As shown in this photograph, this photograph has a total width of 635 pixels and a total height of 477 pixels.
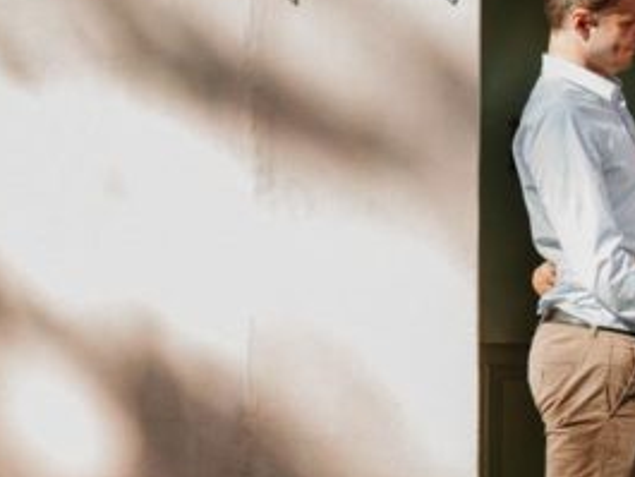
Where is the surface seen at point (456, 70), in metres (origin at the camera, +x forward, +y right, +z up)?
(4.22, 0.31, 0.37)

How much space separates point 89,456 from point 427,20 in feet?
4.12

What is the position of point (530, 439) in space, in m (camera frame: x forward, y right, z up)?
(4.51, 0.51, -0.48)

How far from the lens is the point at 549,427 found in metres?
4.02

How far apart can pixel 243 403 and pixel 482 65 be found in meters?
0.98

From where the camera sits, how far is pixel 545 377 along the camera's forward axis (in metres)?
3.99

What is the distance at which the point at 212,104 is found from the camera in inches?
166

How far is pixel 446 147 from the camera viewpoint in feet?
13.9

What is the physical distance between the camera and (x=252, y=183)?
4221 mm

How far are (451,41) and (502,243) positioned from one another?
0.54m

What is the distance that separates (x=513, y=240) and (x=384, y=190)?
42cm

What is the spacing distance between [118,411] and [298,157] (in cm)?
71

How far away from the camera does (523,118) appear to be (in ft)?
13.2

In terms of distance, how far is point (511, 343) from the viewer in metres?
4.47

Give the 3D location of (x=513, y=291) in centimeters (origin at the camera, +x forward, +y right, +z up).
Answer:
(447, 46, -12)

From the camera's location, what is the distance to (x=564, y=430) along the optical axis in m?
3.98

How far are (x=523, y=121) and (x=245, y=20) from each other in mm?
671

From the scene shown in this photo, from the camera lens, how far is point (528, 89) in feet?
14.6
